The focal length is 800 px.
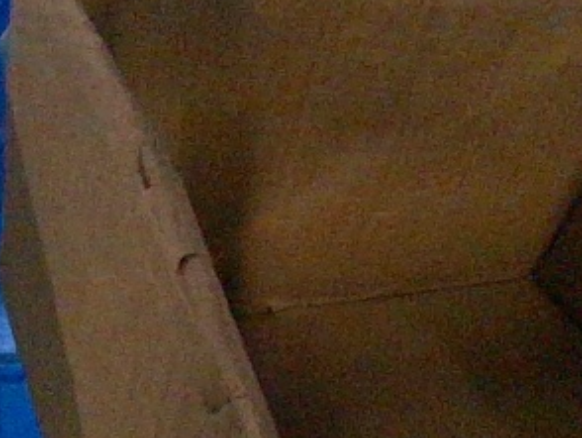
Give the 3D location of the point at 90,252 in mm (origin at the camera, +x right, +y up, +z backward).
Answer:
(-46, -8, -181)

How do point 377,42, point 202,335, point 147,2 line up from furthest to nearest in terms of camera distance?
1. point 377,42
2. point 147,2
3. point 202,335

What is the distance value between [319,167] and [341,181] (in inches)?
0.69

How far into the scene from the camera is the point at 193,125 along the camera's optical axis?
0.331 metres

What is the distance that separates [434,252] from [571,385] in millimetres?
103

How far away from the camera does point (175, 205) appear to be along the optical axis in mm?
149

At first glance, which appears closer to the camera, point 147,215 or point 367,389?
point 147,215

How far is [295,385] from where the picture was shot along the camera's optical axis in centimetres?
39.1

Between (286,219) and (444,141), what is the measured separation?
87 millimetres

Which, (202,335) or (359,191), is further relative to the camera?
(359,191)

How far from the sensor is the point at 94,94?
0.171 meters

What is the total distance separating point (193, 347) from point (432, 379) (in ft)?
0.999

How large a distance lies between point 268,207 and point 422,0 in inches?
4.44

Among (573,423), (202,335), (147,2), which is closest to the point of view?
(202,335)

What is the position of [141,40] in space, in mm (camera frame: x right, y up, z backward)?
(-54, 64, -292)

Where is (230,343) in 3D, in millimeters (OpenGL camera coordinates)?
(-10, -20, -128)

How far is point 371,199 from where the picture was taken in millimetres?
408

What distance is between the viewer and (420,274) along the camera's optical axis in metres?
0.461

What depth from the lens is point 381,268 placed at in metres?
0.446

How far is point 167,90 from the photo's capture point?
12.34 inches

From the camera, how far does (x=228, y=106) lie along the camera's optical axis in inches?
13.13

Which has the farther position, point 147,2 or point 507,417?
point 507,417

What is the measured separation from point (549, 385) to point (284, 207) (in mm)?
178
